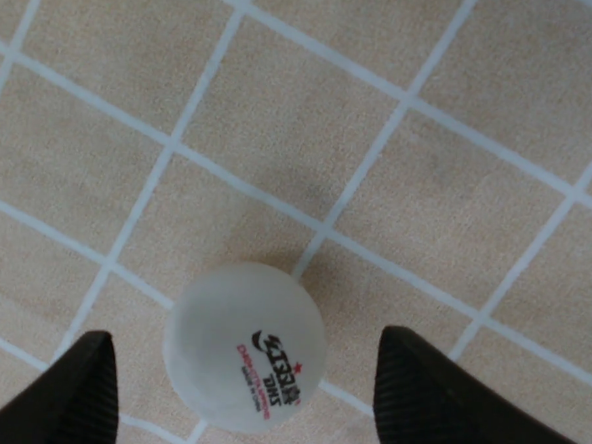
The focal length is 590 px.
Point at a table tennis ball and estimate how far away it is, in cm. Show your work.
Position in the image: (244, 331)
Opposite edges: (192, 283), (296, 410)
Apparent size = sqrt((296 - 192)^2 + (410 - 283)^2) = 164 px
Real size ≈ 3.8 cm
Distance = focal length * real size / apparent size = 590 * 3.8 / 164 = 13.7 cm
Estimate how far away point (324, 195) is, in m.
0.158
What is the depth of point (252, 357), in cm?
12.9
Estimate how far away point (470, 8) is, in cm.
14.4
